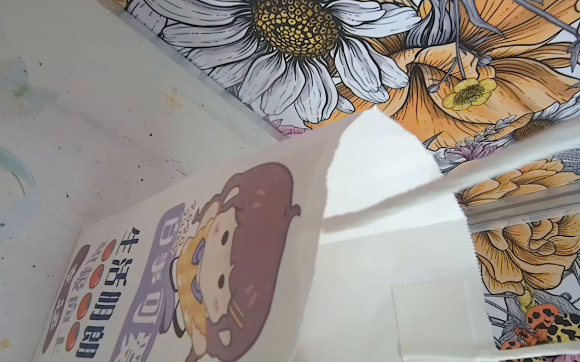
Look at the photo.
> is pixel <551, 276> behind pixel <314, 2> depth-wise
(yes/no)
Yes
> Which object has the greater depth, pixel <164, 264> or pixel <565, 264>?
pixel <565, 264>
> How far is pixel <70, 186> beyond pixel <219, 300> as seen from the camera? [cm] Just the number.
16.8
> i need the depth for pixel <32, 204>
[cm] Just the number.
27.5
